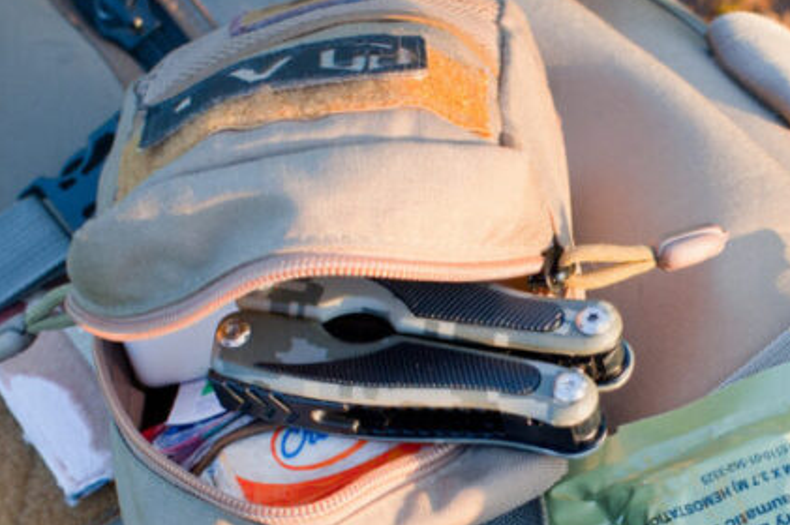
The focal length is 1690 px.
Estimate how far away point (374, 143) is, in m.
0.41
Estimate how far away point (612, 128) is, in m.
0.52
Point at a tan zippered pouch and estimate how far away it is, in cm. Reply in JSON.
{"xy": [301, 205], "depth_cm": 40.0}
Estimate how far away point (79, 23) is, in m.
0.57
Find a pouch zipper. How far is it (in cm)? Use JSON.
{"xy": [286, 276], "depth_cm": 39.9}
